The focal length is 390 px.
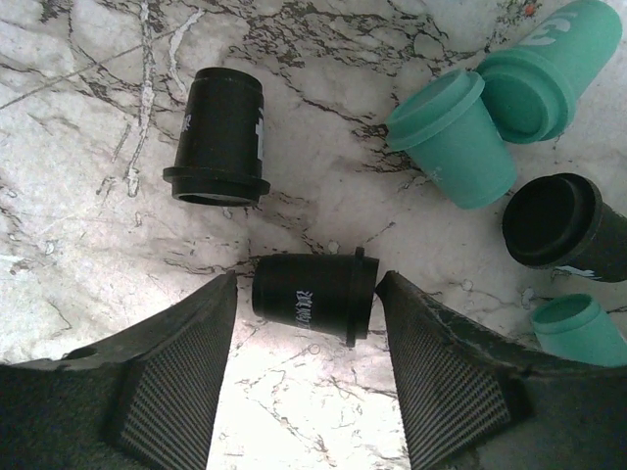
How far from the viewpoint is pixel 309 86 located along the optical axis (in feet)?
0.488

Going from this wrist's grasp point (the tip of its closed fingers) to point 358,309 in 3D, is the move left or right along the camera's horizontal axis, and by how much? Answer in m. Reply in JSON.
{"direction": "right", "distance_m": 0.020}

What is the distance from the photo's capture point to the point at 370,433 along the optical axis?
173 millimetres

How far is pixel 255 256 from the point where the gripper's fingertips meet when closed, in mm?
24

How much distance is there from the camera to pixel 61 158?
5.95 inches

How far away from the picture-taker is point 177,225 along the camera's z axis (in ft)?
0.513

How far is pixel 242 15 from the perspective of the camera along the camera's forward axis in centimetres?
14.4

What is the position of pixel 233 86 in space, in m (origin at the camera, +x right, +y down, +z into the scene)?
(-0.027, -0.050, 0.126)

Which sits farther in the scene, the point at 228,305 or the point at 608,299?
the point at 608,299

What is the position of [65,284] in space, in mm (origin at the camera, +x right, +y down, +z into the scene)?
(-105, 20, 159)

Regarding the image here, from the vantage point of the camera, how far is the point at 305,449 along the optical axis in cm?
17.3

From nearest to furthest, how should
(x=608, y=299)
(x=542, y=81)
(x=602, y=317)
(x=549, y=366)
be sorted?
1. (x=549, y=366)
2. (x=542, y=81)
3. (x=602, y=317)
4. (x=608, y=299)

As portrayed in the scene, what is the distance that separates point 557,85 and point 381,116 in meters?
0.059

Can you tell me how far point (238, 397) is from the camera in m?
0.169

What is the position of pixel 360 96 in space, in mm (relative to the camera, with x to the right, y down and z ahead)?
(17, -55, 150)

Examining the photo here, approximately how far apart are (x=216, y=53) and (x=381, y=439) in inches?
6.99

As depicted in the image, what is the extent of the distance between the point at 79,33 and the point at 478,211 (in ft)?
0.559

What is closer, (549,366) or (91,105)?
(549,366)

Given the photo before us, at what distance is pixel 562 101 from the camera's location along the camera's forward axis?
120mm

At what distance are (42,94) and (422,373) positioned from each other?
16.8 centimetres

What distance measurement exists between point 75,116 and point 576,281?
216 mm

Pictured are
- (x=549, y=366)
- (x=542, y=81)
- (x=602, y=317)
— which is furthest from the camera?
(x=602, y=317)

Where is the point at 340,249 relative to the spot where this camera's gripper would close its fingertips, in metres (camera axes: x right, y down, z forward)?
(0.016, -0.013, 0.010)

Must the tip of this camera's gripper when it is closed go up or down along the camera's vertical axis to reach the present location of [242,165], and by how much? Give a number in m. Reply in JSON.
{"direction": "up", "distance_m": 0.041}

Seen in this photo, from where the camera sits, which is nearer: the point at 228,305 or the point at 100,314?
the point at 228,305

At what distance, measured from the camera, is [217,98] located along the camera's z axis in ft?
0.409
